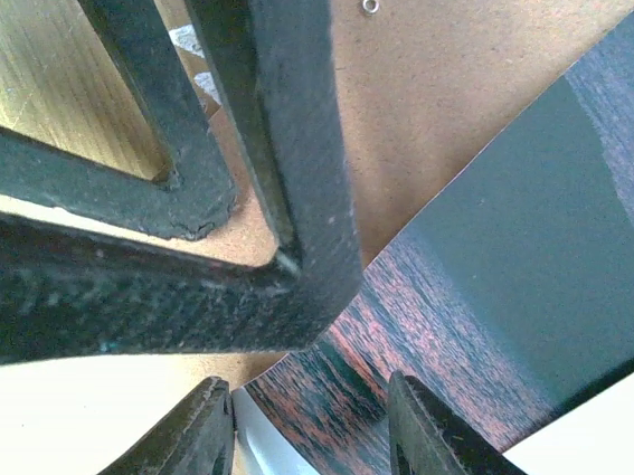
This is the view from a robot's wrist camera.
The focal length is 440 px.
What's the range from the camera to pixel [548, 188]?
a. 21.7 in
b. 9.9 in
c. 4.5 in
c
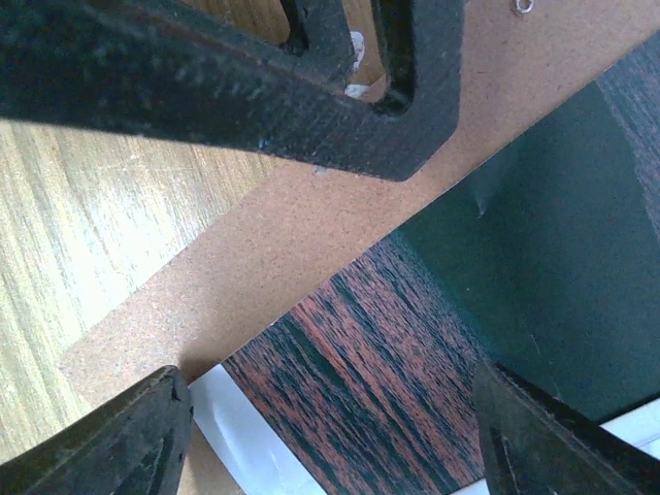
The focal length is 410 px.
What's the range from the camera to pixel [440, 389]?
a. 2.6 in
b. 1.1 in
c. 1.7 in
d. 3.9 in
d
